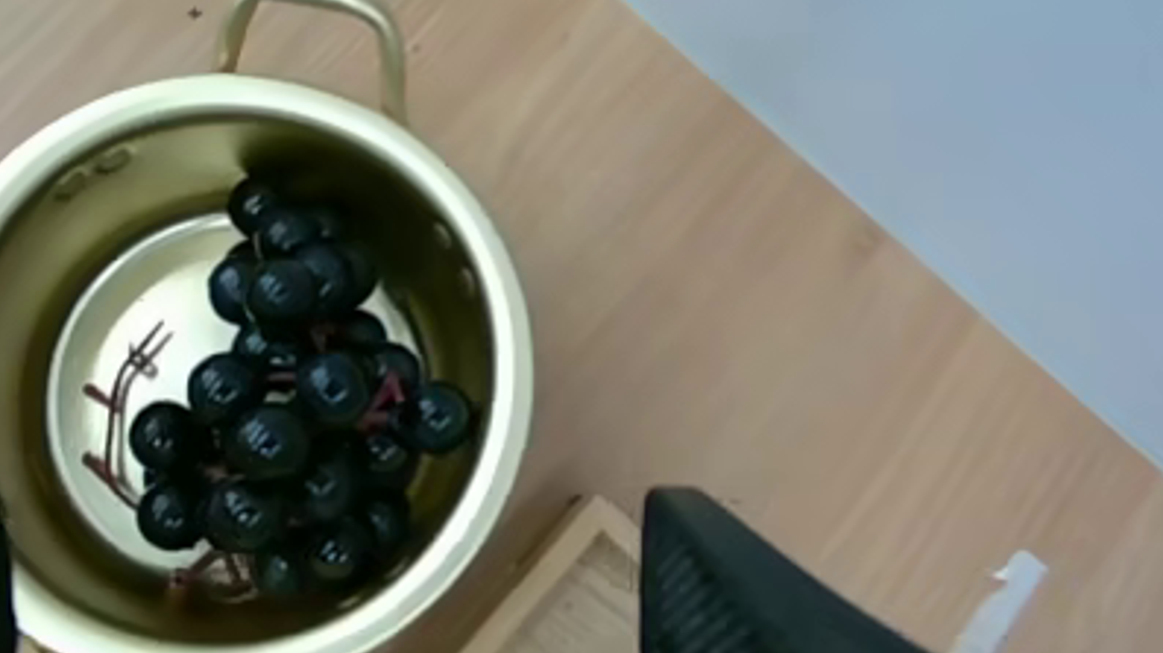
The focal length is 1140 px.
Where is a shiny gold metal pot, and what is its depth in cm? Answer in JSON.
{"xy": [89, 235], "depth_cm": 35.2}
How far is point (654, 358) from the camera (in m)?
0.390
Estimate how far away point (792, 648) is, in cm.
7.9
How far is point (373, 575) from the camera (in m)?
0.319
